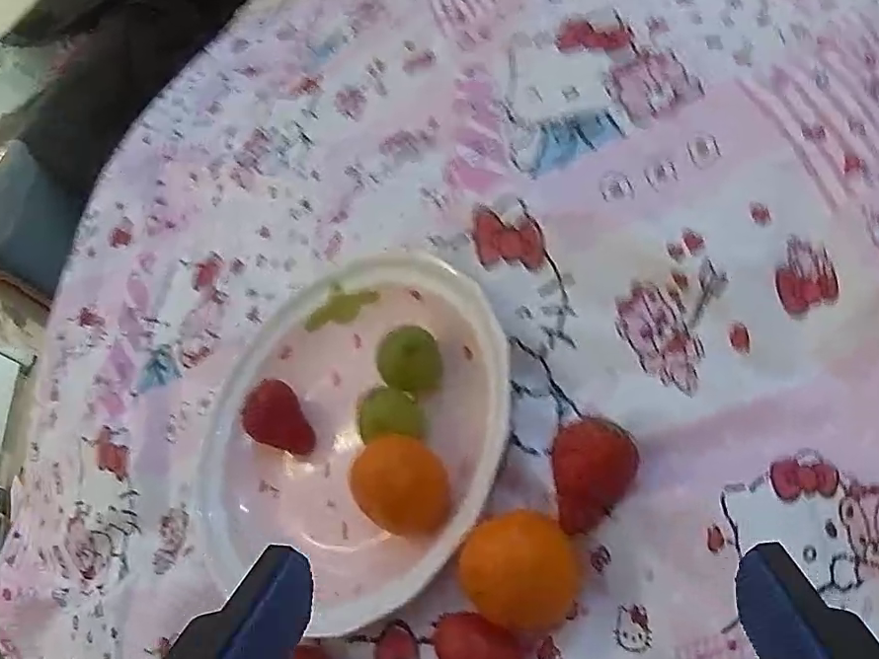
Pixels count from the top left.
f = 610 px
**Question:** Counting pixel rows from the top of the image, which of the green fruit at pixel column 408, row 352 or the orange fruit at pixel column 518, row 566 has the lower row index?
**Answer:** The green fruit

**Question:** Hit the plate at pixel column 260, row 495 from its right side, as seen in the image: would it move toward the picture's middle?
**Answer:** No

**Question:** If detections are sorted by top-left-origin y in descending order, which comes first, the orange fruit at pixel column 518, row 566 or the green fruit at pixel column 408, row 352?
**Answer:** The orange fruit

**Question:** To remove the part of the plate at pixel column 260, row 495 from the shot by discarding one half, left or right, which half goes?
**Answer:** Left

